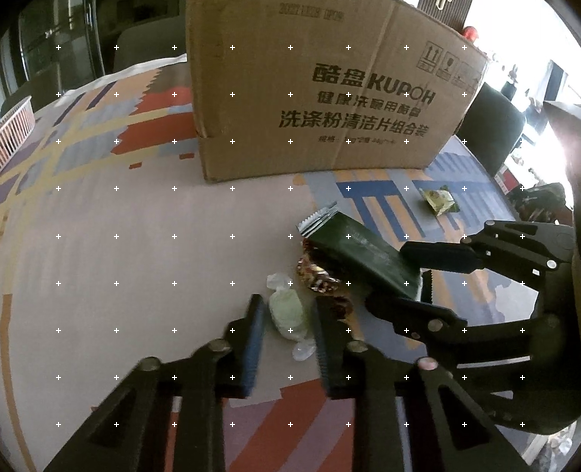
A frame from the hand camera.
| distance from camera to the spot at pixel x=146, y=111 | 22.3 centimeters |
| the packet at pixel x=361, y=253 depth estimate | 12.0 centimeters |
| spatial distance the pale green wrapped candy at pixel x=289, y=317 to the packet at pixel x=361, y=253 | 5.1 centimeters |
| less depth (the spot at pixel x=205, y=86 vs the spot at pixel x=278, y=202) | the spot at pixel x=205, y=86 |
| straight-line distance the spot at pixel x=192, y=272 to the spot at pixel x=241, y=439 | 9.9 centimeters |
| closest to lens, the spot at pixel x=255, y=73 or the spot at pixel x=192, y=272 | the spot at pixel x=255, y=73 |
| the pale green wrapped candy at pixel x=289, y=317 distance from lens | 11.6 centimeters |
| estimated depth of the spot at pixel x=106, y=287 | 11.3 centimeters |
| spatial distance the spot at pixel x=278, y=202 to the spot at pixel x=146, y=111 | 22.3 centimeters |
